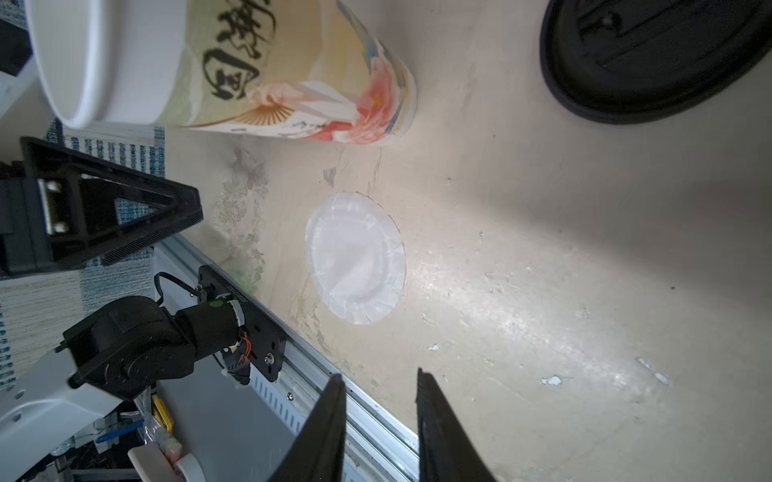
Tell me how far the end effector's fingertips are from the black lid. [inches] Roughly is fine. Answer in JSON.
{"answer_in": 7}
